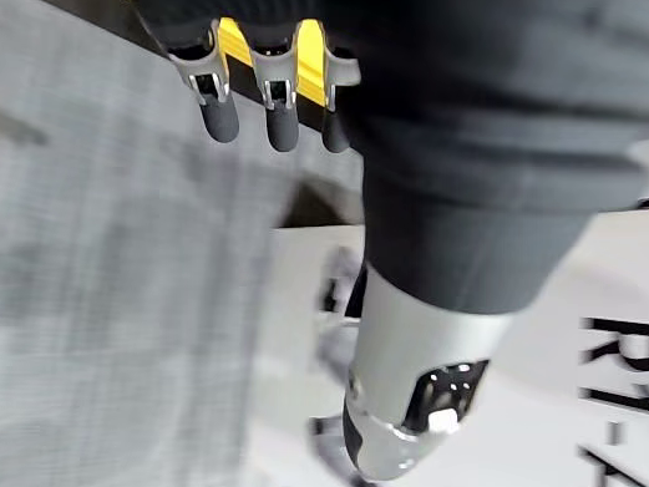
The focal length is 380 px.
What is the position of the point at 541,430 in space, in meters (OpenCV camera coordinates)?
(0.227, 0.195, 0.393)

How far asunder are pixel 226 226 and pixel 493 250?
65.1cm

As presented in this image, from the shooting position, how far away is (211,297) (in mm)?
658

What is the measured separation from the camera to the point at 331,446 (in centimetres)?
59.1

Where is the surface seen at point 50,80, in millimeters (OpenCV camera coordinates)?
(-369, -220, 508)

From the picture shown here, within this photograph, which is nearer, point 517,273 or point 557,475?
point 517,273

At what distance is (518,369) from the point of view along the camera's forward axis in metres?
0.42

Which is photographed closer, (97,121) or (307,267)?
(97,121)

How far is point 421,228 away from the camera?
6.8 centimetres

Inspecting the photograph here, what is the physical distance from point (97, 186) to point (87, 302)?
0.16 m

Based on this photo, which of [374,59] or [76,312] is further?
[76,312]

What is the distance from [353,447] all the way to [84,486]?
55.5 centimetres

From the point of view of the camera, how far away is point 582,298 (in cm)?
38.8

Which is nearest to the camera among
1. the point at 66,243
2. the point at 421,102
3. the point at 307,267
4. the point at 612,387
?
the point at 421,102

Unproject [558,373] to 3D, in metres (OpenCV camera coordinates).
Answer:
(0.245, 0.135, 0.391)

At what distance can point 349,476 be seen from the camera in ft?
1.82

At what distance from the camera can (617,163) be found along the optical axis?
0.06 metres

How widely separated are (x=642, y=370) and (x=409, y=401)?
1.196 feet

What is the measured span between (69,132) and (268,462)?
2.055 ft

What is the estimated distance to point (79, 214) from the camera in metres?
0.52

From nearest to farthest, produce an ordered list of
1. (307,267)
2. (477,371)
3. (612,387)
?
(477,371), (612,387), (307,267)

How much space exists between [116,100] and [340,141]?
21.21 inches

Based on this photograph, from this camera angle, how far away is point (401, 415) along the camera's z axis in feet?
0.38
